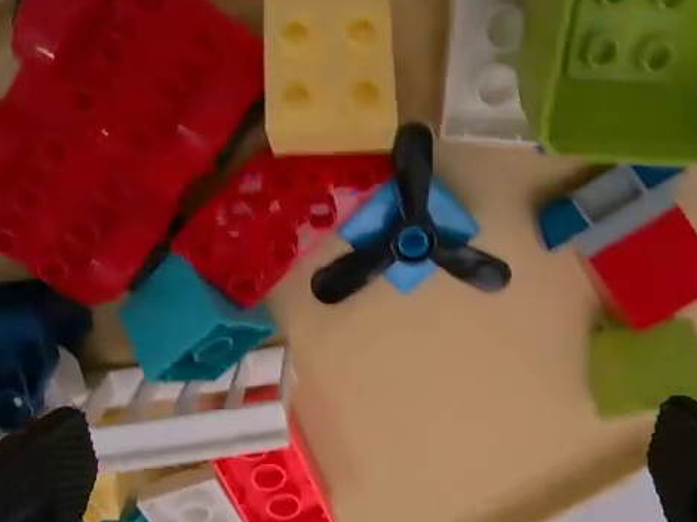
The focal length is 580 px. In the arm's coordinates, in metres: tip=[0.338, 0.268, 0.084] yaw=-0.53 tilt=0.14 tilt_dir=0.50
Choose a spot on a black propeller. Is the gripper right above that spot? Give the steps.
Black propeller: at (413, 236)
Going straight down, the gripper lands at: (352, 249)
Gap right in the picture ≈ 0.019 m
Gap up in the picture ≈ 0.004 m
Picture right, in the arm's axes = (cos(yaw), sin(yaw)) = (cos(-0.53), sin(-0.53)) = (0.863, -0.506)
Picture up, in the arm's axes = (-sin(yaw), cos(yaw)) = (0.506, 0.863)
Move = gap right · picture right + gap up · picture up = 0.019 · (0.863, -0.506) + 0.004 · (0.506, 0.863) = (0.018, -0.006) m
New position = tip + move = (0.338, 0.268) + (0.018, -0.006) = (0.356, 0.262) m
Distance to move = √(0.018² + (-0.006)²) = 0.019 m
Lined up (within 0.02 m)? 0.019 < 0.02, so yes
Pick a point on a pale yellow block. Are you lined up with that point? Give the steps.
Pale yellow block: at (329, 68)
Going straight down, the gripper lands at: (352, 249)
Gap right in the picture ≈ -0.005 m
Gap up in the picture ≈ 0.053 m
Picture right, in the arm's axes = (cos(yaw), sin(yaw)) = (cos(-0.53), sin(-0.53)) = (0.863, -0.506)
Picture up, in the arm's axes = (-sin(yaw), cos(yaw)) = (0.506, 0.863)
Move = gap right · picture right + gap up · picture up = -0.005 · (0.863, -0.506) + 0.053 · (0.506, 0.863) = (0.023, 0.048) m
New position = tip + move = (0.338, 0.268) + (0.023, 0.048) = (0.361, 0.316) m
Distance to move = √(0.023² + 0.048²) = 0.053 m
Lined up (within 0.02 m)? 0.053 ≥ 0.02, so no
